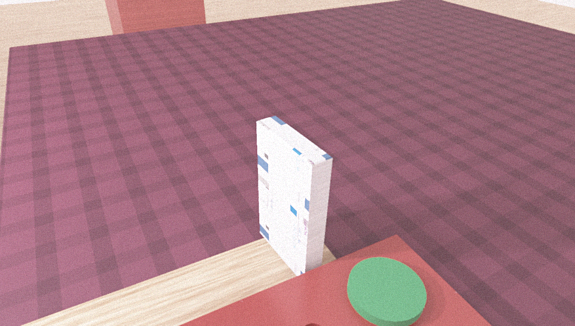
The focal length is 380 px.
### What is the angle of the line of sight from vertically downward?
55°

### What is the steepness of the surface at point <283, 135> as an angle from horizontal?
1°

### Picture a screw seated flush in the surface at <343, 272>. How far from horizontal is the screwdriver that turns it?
90°

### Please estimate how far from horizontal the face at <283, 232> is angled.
90°

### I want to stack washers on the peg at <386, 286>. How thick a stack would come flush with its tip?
6 mm

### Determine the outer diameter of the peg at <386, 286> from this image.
46 mm

